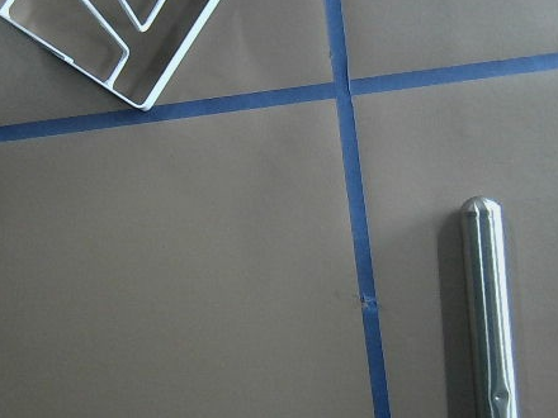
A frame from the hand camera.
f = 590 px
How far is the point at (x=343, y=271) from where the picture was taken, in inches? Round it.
15 inches

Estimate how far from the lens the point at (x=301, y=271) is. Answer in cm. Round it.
37 centimeters

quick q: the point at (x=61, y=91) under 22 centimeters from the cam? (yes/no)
No

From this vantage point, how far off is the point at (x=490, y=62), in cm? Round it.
37 centimeters

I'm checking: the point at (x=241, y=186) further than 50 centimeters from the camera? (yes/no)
No

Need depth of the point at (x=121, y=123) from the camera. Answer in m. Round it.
0.37 meters

